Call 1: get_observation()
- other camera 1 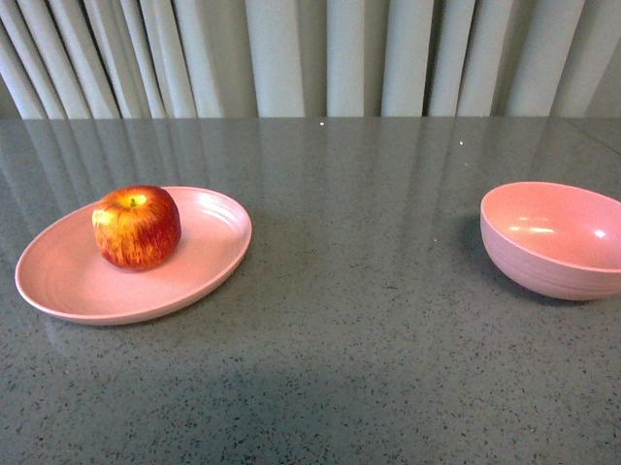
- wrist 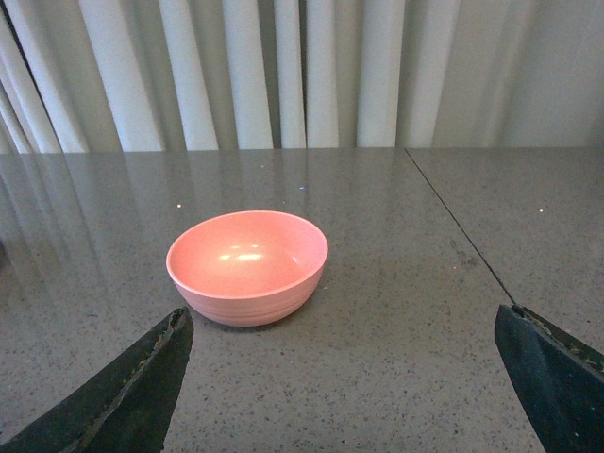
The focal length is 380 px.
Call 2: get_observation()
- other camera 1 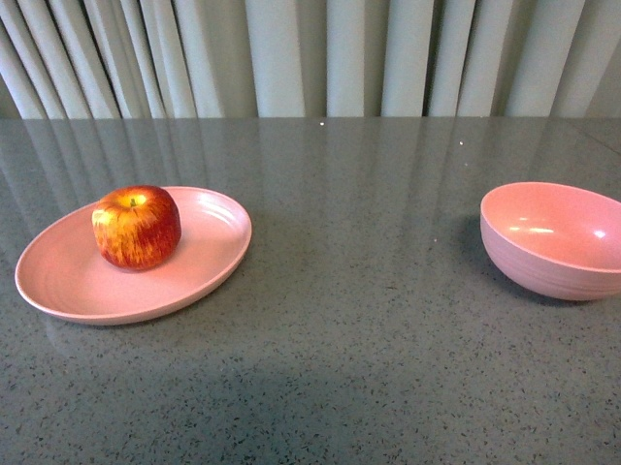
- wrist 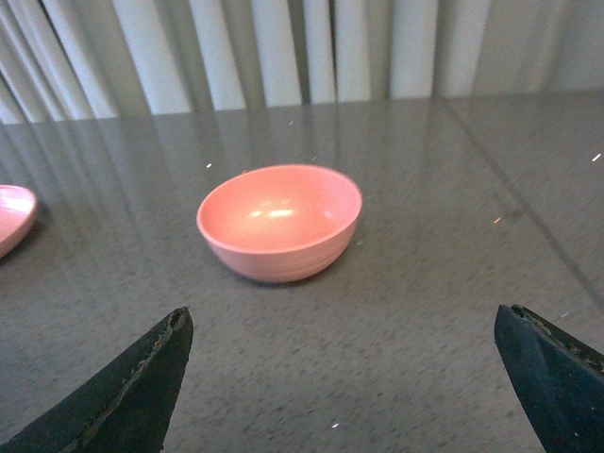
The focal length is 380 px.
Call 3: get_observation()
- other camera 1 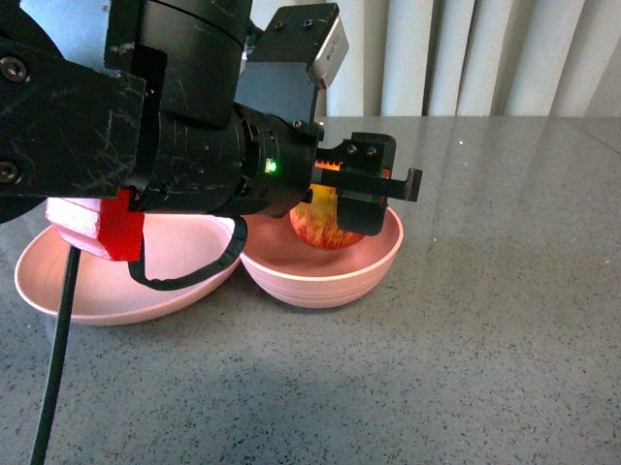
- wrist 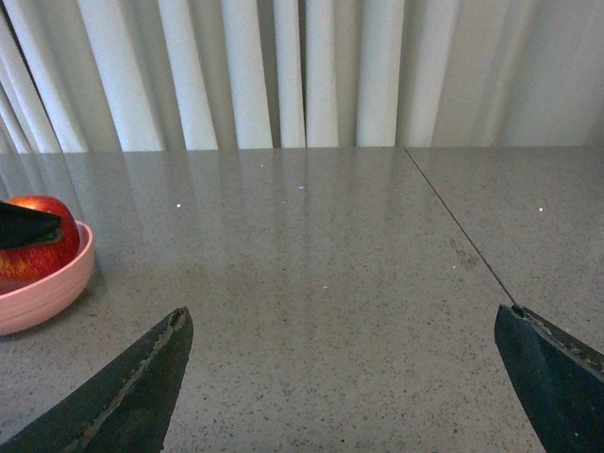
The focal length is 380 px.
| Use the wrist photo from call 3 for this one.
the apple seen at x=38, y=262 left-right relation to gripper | left |
